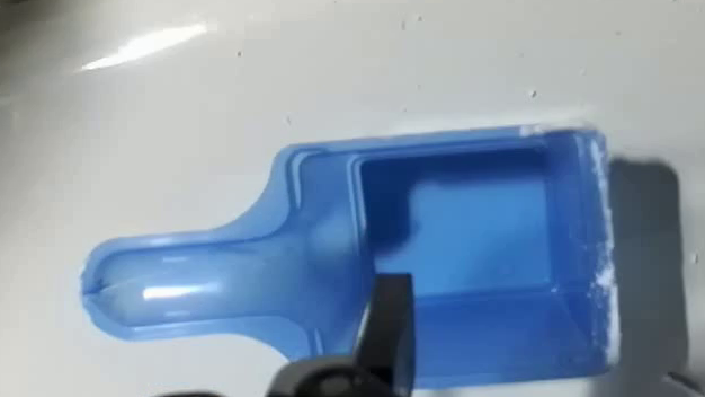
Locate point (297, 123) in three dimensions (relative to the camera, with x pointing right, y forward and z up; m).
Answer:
(-0.015, 0.244, 0.022)

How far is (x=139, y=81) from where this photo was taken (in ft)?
0.83

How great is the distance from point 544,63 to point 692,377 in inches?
4.01

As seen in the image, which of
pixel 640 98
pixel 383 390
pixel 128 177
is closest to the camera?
pixel 383 390

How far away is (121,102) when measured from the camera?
0.832 ft

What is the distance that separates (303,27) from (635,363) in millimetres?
137

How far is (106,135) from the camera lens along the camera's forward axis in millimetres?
255

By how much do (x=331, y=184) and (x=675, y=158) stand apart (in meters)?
0.10

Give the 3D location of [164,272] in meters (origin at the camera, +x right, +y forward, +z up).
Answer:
(-0.043, 0.205, -0.017)

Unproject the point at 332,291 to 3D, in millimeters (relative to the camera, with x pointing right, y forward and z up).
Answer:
(-4, 210, -23)

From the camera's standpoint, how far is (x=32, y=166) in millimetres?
260

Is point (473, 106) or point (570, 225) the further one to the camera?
point (473, 106)

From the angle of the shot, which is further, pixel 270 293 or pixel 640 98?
pixel 640 98

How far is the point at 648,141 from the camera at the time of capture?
8.85 inches

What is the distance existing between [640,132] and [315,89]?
0.09m

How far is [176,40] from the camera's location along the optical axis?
24.9 cm

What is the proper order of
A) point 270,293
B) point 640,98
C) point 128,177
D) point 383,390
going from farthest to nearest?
point 128,177 > point 640,98 > point 270,293 > point 383,390

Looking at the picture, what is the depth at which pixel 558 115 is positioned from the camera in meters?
0.23

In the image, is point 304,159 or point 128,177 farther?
point 128,177

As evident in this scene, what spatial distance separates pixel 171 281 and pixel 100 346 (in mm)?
70

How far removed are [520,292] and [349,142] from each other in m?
0.06

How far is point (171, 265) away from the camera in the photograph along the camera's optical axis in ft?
0.67

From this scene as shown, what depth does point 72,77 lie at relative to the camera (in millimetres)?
256
